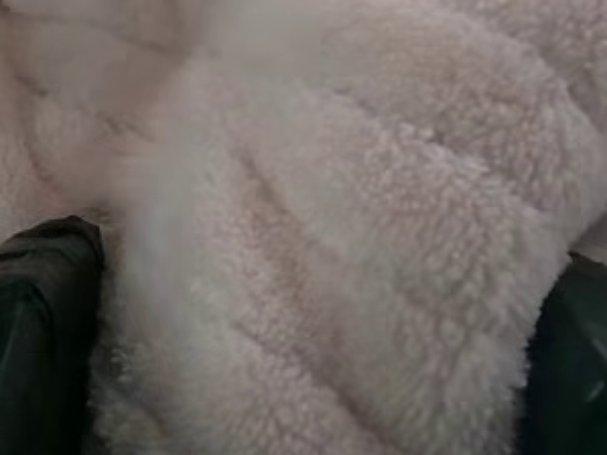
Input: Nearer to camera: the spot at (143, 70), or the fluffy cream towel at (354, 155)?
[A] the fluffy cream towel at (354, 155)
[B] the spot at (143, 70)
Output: [A]
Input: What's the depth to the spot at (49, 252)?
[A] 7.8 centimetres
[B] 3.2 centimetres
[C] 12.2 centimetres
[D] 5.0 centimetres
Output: [A]
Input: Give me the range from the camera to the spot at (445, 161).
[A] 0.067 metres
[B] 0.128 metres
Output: [A]
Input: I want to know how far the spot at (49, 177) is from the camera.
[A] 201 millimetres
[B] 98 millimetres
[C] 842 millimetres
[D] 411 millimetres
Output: [B]
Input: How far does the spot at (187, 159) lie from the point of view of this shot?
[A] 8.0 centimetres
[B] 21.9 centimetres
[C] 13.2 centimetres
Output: [A]
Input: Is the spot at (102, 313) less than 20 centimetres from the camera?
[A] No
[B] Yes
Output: [B]
